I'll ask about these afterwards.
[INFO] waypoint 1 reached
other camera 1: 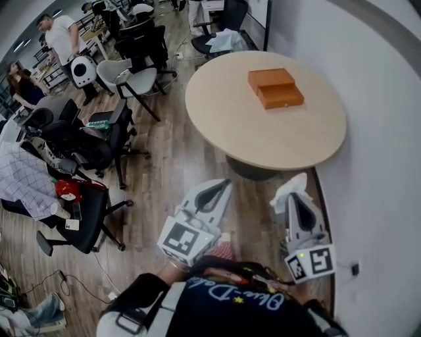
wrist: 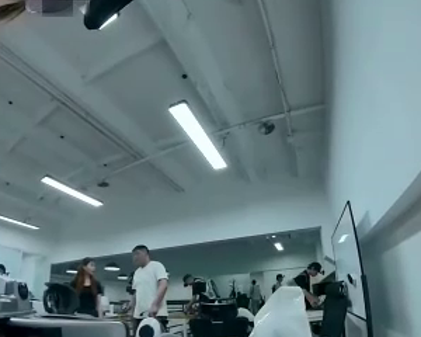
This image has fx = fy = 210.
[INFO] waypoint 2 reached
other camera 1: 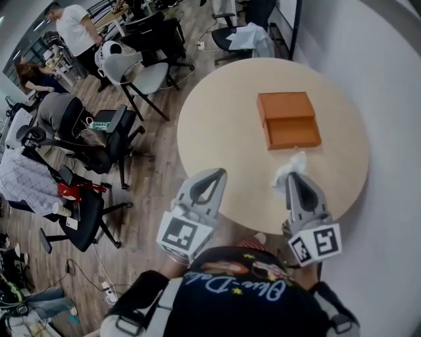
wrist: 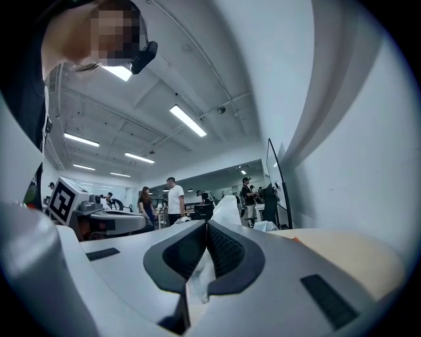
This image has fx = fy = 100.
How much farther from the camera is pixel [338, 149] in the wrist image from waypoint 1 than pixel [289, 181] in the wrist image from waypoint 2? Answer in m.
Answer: 0.51
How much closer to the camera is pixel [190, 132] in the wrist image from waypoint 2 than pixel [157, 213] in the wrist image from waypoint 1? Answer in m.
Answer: 1.21
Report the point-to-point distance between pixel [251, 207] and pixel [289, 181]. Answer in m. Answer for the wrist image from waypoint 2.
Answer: 1.53
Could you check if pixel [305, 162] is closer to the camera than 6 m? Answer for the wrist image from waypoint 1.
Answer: Yes.
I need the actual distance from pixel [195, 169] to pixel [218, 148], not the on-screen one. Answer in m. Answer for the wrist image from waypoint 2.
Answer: 1.28
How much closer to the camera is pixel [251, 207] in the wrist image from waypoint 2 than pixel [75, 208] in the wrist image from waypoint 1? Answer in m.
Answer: 3.05
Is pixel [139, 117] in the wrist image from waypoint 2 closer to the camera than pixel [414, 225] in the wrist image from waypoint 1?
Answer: No.
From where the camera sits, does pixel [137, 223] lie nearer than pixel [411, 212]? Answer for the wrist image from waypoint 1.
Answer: No.
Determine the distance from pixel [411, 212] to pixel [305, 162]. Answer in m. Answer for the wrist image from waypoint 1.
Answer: 2.54
